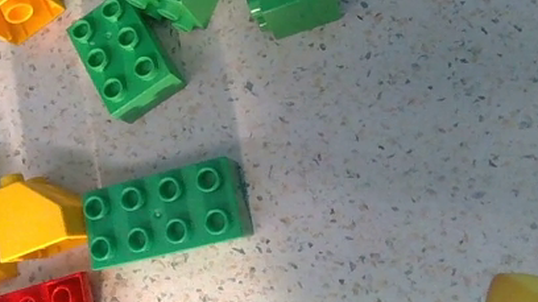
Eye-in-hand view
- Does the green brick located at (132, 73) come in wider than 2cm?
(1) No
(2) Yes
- 2
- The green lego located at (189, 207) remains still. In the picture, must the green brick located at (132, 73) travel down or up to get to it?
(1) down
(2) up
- 1
